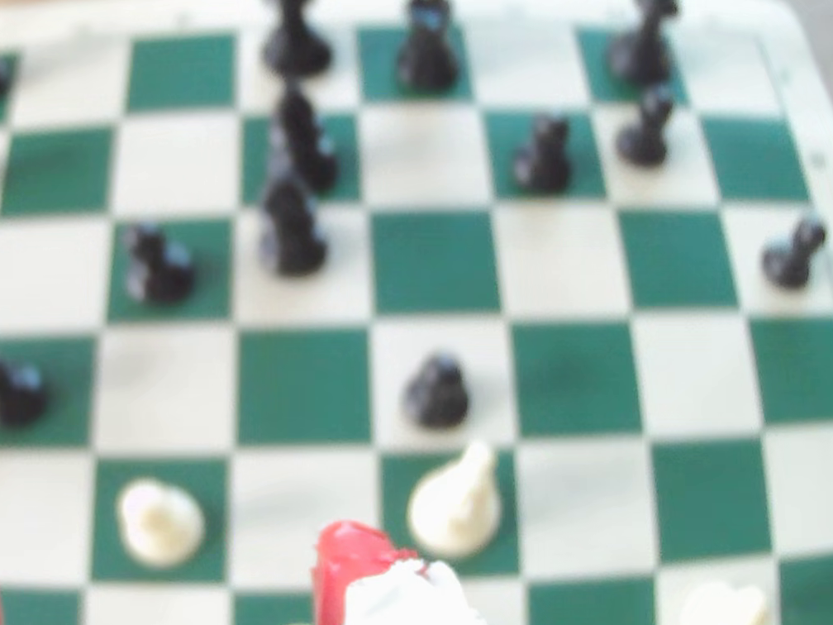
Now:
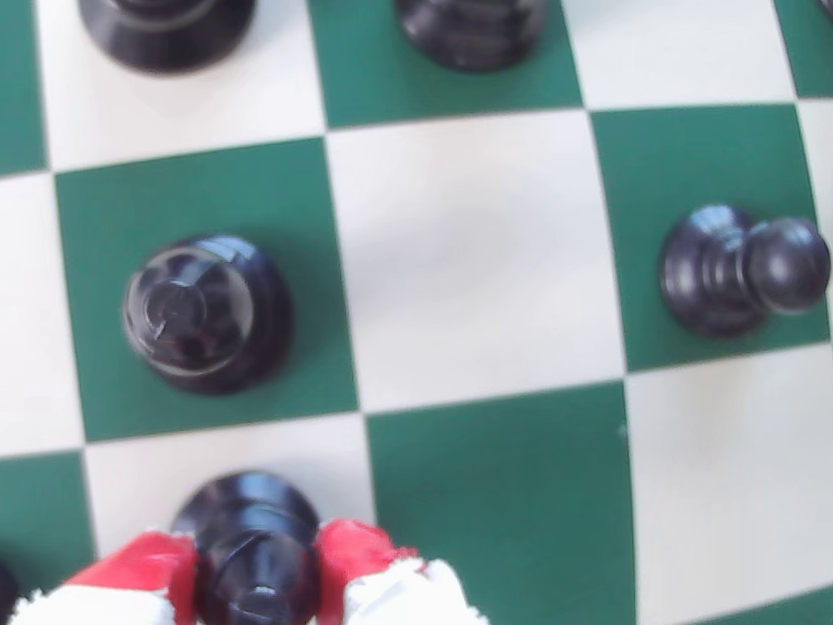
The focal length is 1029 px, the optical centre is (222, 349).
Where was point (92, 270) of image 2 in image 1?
[249, 157]
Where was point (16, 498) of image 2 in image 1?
[197, 243]
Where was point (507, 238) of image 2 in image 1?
[434, 160]
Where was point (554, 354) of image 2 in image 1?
[453, 206]
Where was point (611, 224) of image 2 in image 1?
[484, 159]
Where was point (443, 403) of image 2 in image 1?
[399, 220]
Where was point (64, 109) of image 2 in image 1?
[245, 97]
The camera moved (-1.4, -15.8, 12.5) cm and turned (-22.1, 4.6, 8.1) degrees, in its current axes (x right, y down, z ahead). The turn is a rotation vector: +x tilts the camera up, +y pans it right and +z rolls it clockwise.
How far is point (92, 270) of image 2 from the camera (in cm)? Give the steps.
In image 1: (249, 157)
Lens distortion: small
Corrected for the turn = (249, 157) rotated by (22.1, -4.6, -8.1) degrees = (99, -307)
Shift in y = -307 - 270 = -577 px
Pixels from centre = -307 - 349 = -656 px
Depth = (focal length * move down - pixels from centre * move ahead) / shift = (1029 * (-15.8) - (-656) * 12.5) / (-577) = (-16258.2 - (-8200)) / (-577) = -8058.2 / (-577) = 14.0 cm
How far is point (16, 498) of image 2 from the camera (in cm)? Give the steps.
In image 1: (197, 243)
Lens distortion: small
Corrected for the turn = (197, 243) rotated by (22.1, -4.6, -8.1) degrees = (57, -187)
Shift in y = -187 - 498 = -685 px
Pixels from centre = -187 - 349 = -536 px
Depth = (focal length * move down - pixels from centre * move ahead) / shift = (1029 * (-15.8) - (-536) * 12.5) / (-685) = (-16258.2 - (-6700)) / (-685) = -9558.2 / (-685) = 14.0 cm
